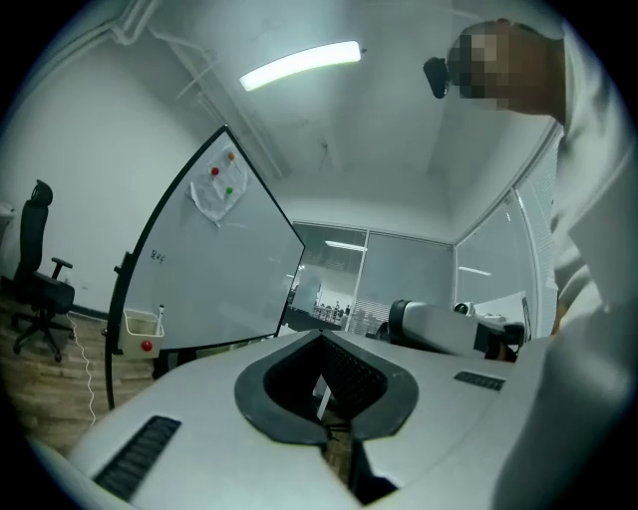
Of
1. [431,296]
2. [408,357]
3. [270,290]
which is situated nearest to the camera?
[408,357]

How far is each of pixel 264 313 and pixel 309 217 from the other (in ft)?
5.86

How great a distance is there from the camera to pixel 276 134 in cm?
225.0

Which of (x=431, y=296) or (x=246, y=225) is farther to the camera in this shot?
(x=431, y=296)

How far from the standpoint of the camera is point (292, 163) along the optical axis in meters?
2.84

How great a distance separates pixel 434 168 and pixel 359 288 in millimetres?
2428

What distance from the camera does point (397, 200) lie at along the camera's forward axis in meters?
2.14

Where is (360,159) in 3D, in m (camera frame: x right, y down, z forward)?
(0.746, -1.721, 2.362)

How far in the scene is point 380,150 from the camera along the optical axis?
2090mm

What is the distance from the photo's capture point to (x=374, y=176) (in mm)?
2395

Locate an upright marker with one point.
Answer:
[160, 314]

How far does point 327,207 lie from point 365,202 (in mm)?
621

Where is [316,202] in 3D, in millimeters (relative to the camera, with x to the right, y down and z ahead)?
(-34, -930, 2520)

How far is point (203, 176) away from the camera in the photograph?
433 mm

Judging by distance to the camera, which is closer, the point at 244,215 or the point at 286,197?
the point at 244,215

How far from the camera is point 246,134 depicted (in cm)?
218.4

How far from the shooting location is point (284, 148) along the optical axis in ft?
8.29

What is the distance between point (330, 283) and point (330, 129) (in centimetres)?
234.4
